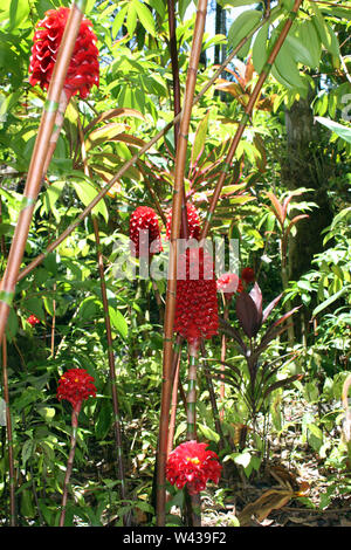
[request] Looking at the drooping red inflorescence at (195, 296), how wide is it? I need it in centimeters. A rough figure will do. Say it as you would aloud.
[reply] Ten centimetres.
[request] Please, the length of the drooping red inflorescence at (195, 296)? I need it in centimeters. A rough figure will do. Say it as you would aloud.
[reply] Twenty-three centimetres.
